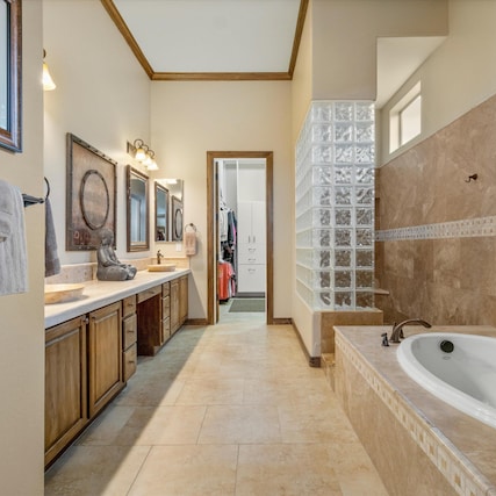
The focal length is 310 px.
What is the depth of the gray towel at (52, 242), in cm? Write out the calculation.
Edges: (49, 198), (49, 277)
True size ≈ 33.7 cm
Size in the image = 277 - 198 = 79 px
Depth = focal length · true size / size in the image = 310 · 33.7 / 79 = 132.2 cm
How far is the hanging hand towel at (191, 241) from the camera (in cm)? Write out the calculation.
Edges: (190, 230), (190, 256)
True size ≈ 33.7 cm
Size in the image = 256 - 230 = 26 px
Depth = focal length · true size / size in the image = 310 · 33.7 / 26 = 401.8 cm
